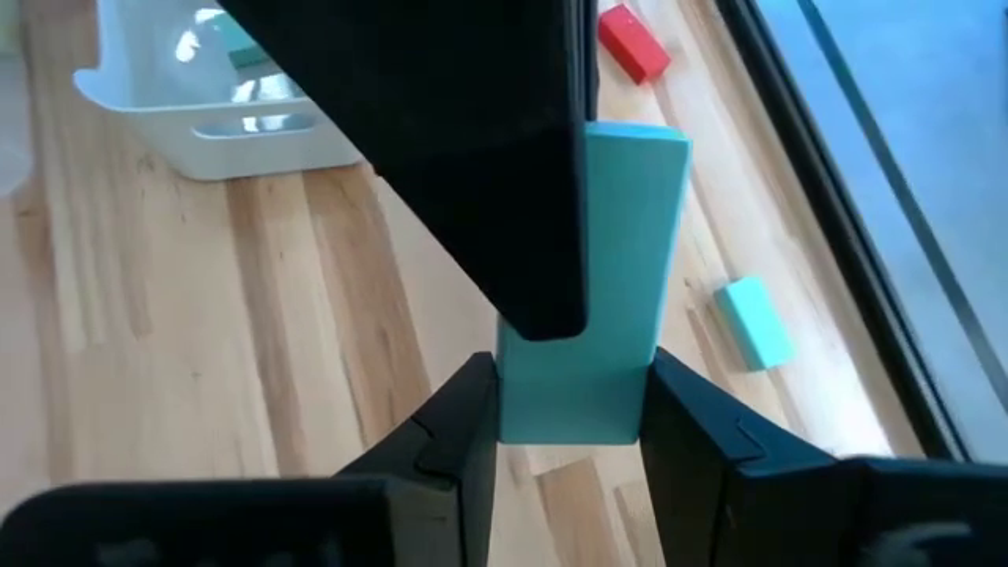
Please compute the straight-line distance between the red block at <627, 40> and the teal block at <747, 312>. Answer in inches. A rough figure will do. 9 inches
